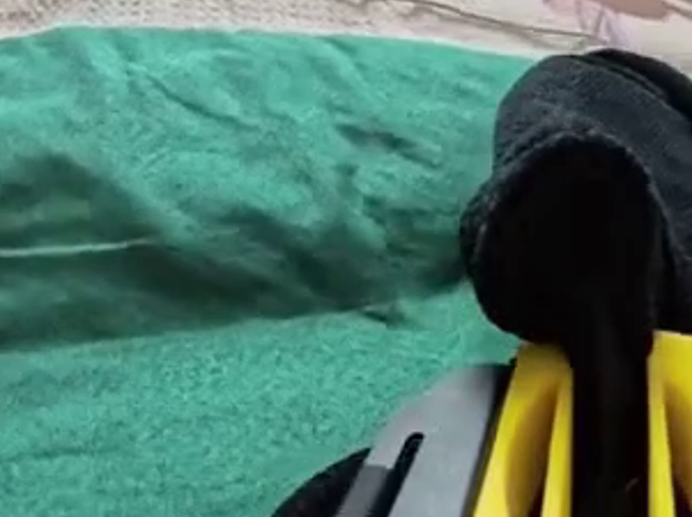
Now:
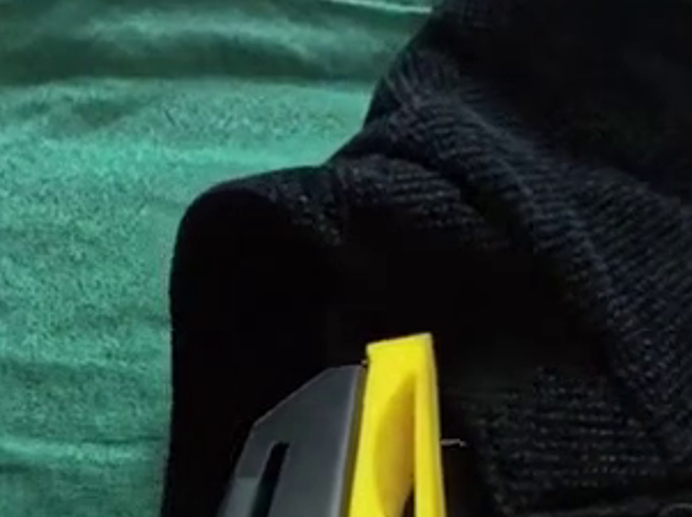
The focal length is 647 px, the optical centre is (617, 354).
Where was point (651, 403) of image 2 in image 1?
out of view
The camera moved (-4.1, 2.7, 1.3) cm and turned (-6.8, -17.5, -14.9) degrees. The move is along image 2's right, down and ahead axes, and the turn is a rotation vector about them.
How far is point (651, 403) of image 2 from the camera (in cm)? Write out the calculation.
Match in image 1: out of view, so can't triangulate
Depth ≈ 18.2 cm
